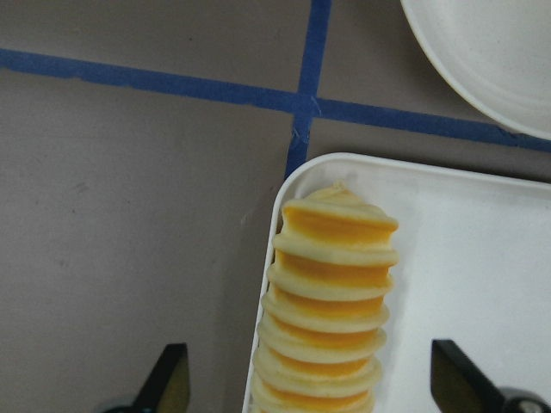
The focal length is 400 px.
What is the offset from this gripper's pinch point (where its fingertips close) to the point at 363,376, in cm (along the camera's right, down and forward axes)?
(3.1, 2.7, 4.0)

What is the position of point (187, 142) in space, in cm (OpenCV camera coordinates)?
(-4.9, -3.2, 20.8)

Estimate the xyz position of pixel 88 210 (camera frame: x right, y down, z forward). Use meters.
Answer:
(-0.104, 0.004, 0.215)

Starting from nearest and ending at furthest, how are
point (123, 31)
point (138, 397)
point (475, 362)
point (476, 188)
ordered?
point (138, 397)
point (123, 31)
point (476, 188)
point (475, 362)

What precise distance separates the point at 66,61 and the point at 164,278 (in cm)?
12.3

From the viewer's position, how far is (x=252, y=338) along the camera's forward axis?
9.28 inches

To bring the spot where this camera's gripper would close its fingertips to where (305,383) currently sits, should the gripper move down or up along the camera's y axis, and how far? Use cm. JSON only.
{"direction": "down", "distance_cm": 2.6}

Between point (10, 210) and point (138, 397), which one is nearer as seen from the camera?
point (138, 397)

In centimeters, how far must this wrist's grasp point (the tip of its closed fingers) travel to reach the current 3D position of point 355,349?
4.0

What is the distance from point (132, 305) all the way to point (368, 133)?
0.535 feet

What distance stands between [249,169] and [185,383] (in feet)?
0.359

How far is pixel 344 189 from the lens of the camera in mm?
198

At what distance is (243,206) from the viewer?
0.217m

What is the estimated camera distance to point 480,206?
0.218m

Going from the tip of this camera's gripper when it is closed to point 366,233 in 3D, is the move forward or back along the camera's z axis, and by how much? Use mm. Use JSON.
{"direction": "forward", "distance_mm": 24}

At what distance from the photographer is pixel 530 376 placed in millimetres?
245

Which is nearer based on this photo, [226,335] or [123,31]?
[123,31]

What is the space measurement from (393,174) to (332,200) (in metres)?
0.044

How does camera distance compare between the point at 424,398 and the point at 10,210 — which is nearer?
the point at 10,210

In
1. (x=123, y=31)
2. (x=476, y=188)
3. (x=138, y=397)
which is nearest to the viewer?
(x=138, y=397)

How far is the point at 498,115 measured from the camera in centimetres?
18.1

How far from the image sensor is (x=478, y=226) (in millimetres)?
221

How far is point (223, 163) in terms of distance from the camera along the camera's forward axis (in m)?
0.211

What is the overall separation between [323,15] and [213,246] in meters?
0.133

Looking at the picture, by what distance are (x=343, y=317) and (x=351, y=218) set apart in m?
0.047

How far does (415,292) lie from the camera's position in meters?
0.229

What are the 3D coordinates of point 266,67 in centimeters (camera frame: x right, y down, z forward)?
(-0.7, -6.9, 20.0)
